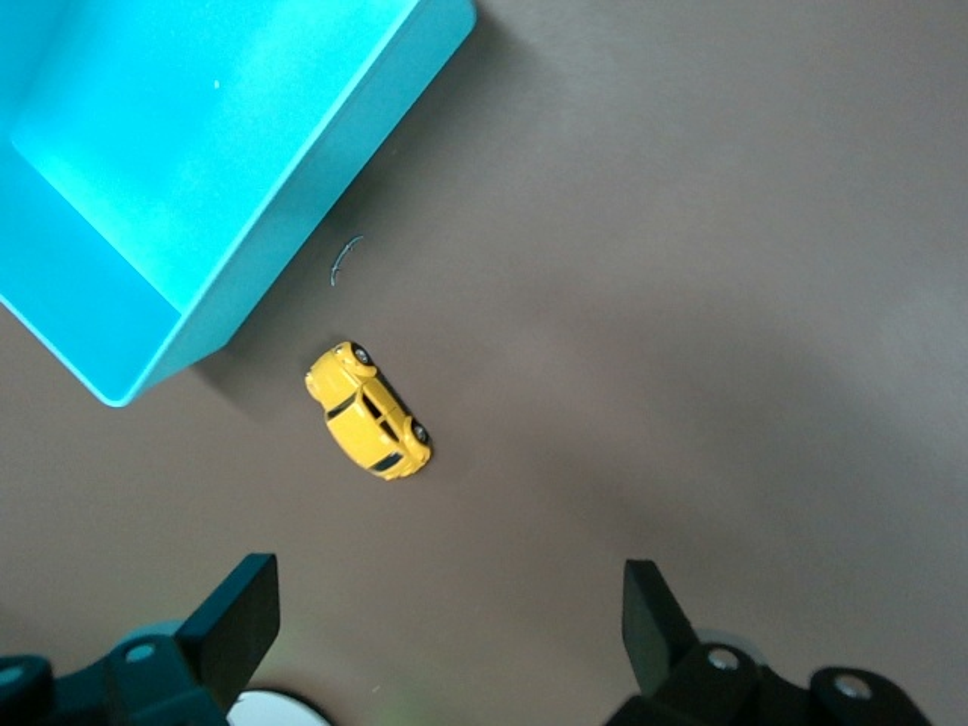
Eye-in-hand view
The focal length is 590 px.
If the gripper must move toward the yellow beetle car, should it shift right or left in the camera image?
left
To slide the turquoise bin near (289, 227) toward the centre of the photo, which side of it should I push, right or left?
left
